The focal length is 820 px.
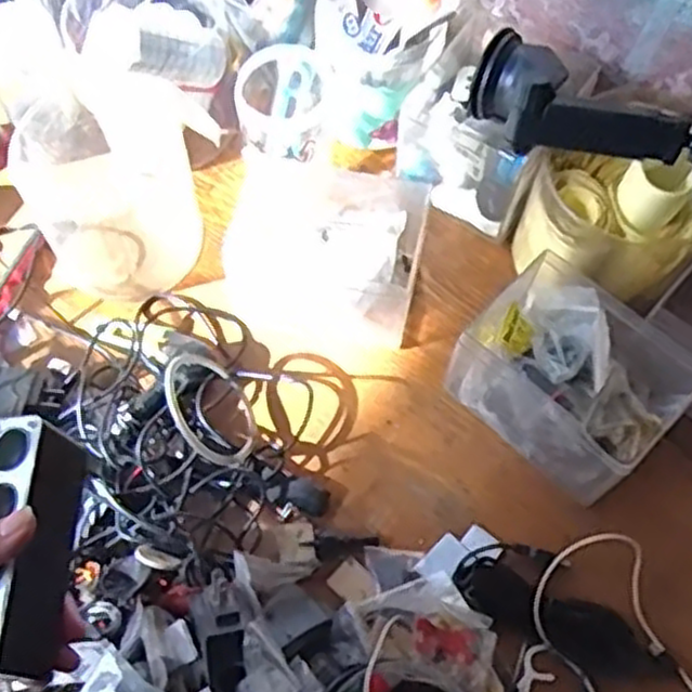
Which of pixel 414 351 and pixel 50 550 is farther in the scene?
pixel 414 351

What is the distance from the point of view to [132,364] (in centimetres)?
62.4

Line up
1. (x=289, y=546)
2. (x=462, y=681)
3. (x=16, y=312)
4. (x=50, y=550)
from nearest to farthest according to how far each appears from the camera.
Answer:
(x=50, y=550)
(x=462, y=681)
(x=289, y=546)
(x=16, y=312)

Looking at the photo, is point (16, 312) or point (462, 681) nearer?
point (462, 681)

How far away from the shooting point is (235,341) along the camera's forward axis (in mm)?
640

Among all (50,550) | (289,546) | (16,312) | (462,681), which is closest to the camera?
(50,550)

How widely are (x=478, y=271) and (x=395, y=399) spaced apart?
0.428 feet

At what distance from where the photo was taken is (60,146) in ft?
2.220

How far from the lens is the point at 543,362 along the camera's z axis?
1.868 feet

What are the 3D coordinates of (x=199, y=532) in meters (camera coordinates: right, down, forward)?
(-0.102, 0.129, 0.555)

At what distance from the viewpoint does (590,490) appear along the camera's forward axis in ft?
1.922

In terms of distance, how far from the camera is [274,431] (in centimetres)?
61.3

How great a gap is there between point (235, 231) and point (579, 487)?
1.020 ft

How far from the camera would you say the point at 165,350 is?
637 millimetres

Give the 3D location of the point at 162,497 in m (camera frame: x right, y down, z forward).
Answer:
(-0.125, 0.104, 0.545)

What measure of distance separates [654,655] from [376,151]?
17.09 inches

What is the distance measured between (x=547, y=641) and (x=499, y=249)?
0.982 ft

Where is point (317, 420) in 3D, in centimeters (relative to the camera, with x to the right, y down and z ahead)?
(-2.2, 5.7, 61.6)

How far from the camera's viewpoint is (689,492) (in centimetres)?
60.1

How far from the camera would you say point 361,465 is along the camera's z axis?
1.997 feet

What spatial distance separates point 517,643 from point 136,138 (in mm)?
490

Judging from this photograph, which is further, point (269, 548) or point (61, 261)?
point (61, 261)

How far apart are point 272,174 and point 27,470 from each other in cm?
31.7
